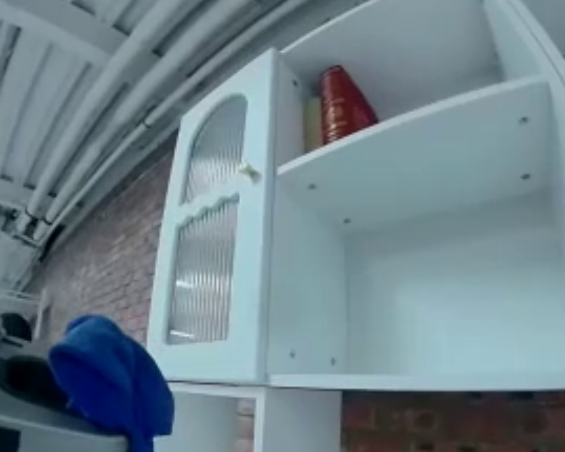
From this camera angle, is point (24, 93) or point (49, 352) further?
point (24, 93)

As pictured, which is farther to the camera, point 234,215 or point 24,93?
point 24,93

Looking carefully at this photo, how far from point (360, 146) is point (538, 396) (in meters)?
0.477

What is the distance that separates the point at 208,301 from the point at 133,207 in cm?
148.0

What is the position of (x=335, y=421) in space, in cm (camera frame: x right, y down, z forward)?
(9.8, 33.2, 47.7)

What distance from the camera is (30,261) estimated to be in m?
3.347

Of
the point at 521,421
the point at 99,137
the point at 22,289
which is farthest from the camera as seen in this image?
the point at 22,289

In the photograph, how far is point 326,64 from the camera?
67.3cm

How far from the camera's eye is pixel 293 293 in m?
0.473

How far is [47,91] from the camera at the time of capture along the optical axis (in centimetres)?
183.1

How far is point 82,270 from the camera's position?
6.717ft

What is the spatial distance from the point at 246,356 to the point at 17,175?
328.0 cm

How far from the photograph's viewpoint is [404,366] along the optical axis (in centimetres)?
49.9

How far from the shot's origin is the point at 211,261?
1.729ft

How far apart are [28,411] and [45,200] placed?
9.375 ft

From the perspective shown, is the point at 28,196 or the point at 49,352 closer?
the point at 49,352

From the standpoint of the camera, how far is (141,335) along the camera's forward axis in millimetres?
1202

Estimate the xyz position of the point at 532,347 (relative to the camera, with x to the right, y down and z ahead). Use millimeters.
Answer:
(387, 155, 395)

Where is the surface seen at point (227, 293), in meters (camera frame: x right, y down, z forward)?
(-0.083, 0.099, 0.470)

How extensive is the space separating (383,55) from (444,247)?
39.7 centimetres

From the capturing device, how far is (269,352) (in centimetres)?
39.2

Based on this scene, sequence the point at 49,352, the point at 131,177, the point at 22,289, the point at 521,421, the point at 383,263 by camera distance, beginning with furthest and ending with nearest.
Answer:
the point at 22,289
the point at 131,177
the point at 383,263
the point at 521,421
the point at 49,352

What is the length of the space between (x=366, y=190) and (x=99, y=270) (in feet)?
5.902
